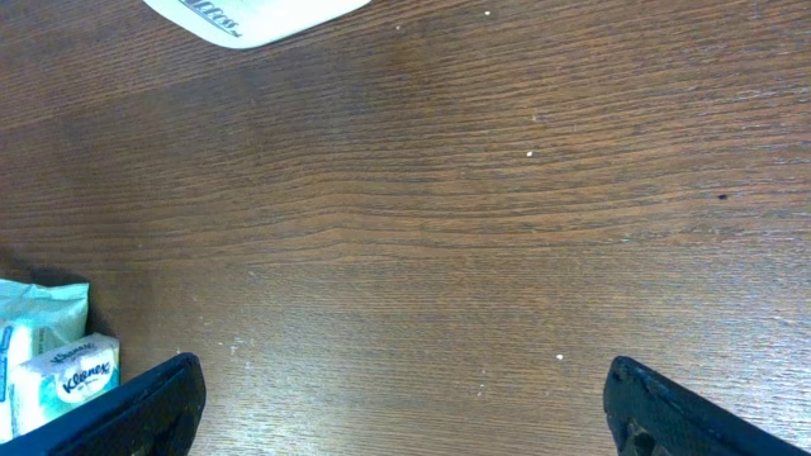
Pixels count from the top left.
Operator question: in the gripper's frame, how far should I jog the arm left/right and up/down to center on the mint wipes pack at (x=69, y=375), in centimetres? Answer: left 19.9 centimeters; down 11.0 centimeters
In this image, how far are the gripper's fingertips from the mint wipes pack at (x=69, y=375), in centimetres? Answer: 25.3 centimeters
